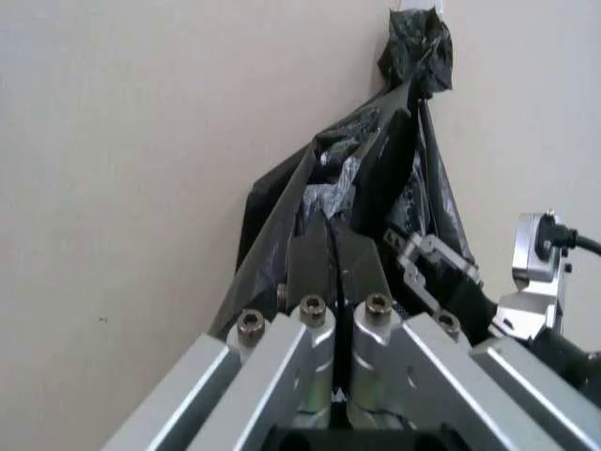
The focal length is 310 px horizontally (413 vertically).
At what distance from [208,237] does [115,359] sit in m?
0.140

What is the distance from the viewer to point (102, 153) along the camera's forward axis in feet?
0.918

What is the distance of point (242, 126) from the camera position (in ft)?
1.013

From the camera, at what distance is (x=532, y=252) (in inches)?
8.75

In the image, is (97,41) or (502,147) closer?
(97,41)

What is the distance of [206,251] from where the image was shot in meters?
0.324

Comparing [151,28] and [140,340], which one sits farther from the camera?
[140,340]

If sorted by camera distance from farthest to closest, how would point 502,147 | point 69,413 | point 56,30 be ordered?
point 502,147
point 69,413
point 56,30

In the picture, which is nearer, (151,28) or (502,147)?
(151,28)

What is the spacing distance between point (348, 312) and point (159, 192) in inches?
10.31

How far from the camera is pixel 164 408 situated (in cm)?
6.2

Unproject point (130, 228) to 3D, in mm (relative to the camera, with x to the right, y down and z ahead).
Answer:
(-170, 2, 299)

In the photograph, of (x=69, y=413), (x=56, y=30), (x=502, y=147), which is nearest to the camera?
(x=56, y=30)

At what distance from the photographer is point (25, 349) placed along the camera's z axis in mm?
295

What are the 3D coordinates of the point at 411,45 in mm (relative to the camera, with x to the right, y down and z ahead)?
(114, -139, 312)

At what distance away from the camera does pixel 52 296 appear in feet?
0.959

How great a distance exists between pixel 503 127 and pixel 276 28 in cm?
30.9

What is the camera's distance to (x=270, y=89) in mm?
309

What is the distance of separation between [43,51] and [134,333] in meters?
0.211

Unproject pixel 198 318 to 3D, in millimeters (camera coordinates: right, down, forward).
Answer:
(-114, 77, 336)

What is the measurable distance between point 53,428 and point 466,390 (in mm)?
415

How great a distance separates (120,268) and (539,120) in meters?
0.533

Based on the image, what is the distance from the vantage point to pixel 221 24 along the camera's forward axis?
28.5cm
